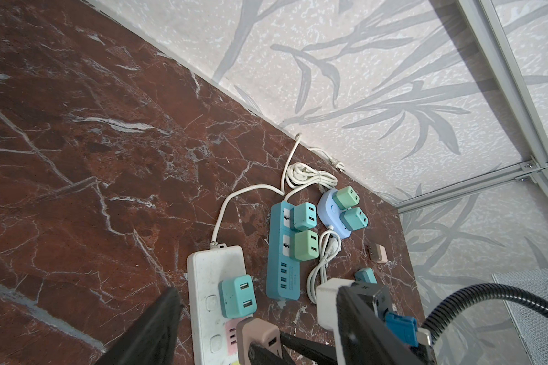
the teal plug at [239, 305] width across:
0.04 m
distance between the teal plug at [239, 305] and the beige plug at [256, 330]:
0.03 m
